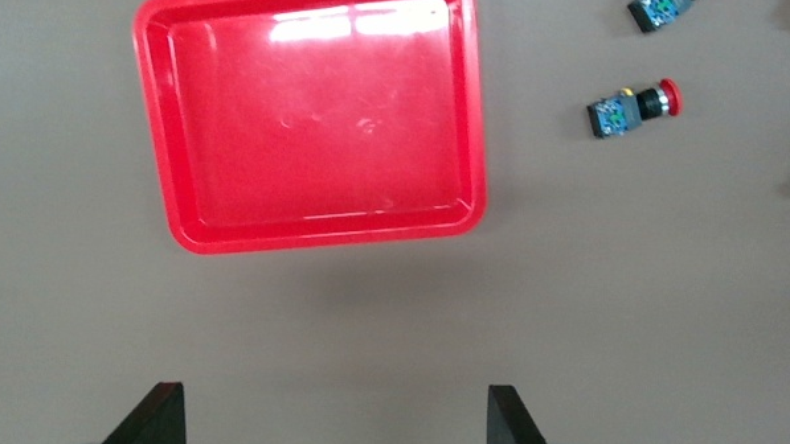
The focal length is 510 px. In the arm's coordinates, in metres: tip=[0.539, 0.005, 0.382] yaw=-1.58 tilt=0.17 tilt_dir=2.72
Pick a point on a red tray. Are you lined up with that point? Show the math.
Red tray: at (315, 102)
Spot straight below the gripper: (386, 170)
Offset right in the image ≈ -0.073 m
Offset up in the image ≈ 0.071 m
Image right, in the arm's axes = (cos(yaw), sin(yaw)) = (cos(-1.58), sin(-1.58)) = (-0.009, -1.000)
Image up, in the arm's axes = (-sin(yaw), cos(yaw)) = (1.000, -0.009)
Move = offset right * image right + offset up * image up = -0.073 * (-0.009, -1.000) + 0.071 * (1.000, -0.009) = (0.072, 0.072) m
Goal = tip + move = (0.539, 0.005) + (0.072, 0.072) = (0.611, 0.077) m
Length of the move = sqrt(0.072^2 + 0.072^2) = 0.102 m
Lined up (within 0.02 m)? 0.102 >= 0.02, so no
